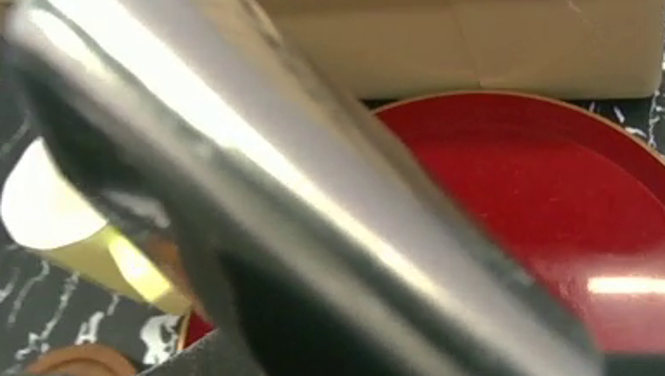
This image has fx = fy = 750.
### Measure the straight-line distance from the surface at (477, 16) to the surface at (370, 69). Give it in cm.
9.3

### How much further away from here is the surface at (151, 359) than the surface at (634, 278)? Give it in cm.
8.9

### Is it the surface at (463, 111) or the surface at (303, 121) that's farther from the camera?
surface at (463, 111)

### What's the z-distance of the surface at (370, 69) from the camera? Give it in cm.
46.2

### What's the range from the camera to the surface at (477, 16)? Give it in cm.
38.8

### Depth reading at the surface at (548, 173)? Give it in cm.
43.1

